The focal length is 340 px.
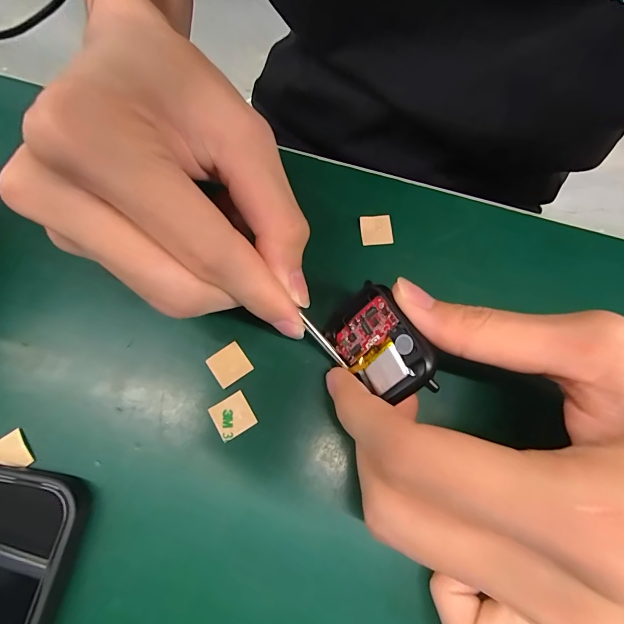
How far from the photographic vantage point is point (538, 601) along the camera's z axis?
0.082 metres

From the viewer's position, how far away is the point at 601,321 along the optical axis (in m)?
0.102

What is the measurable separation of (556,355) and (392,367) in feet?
0.168

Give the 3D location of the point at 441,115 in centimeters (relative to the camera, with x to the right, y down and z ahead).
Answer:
(10.7, -16.2, 28.3)

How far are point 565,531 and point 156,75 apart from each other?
16.6 centimetres

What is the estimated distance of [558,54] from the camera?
0.206m

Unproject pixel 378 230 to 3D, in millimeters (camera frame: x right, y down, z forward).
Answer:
(34, -41, 172)

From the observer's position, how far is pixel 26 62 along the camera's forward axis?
1.307 feet

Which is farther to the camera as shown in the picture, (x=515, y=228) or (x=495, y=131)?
(x=495, y=131)

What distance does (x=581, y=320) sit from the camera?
105 mm

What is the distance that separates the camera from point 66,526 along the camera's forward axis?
0.118 meters

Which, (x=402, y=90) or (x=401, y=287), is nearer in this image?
(x=401, y=287)

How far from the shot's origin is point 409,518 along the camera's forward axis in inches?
3.92

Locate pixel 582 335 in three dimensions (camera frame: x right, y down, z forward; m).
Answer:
(0.081, 0.007, 0.103)

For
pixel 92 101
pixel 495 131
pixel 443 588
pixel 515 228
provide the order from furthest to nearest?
pixel 495 131 > pixel 515 228 > pixel 443 588 > pixel 92 101

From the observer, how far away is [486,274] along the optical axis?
0.538 feet

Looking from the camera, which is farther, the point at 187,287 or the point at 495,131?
the point at 495,131

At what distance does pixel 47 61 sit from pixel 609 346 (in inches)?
23.93

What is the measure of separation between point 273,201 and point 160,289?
4.9cm

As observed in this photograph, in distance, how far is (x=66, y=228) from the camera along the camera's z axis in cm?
10.1

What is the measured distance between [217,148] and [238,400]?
9.7 cm

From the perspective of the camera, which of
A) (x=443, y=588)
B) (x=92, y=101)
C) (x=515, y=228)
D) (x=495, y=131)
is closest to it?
(x=92, y=101)

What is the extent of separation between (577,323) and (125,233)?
141 mm
